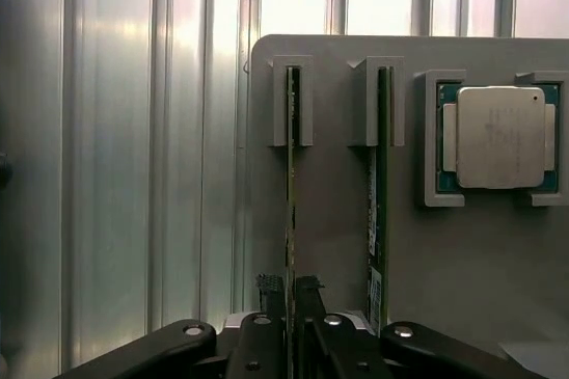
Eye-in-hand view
The width of the square silver processor @ (499,144) is 3.8 cm.
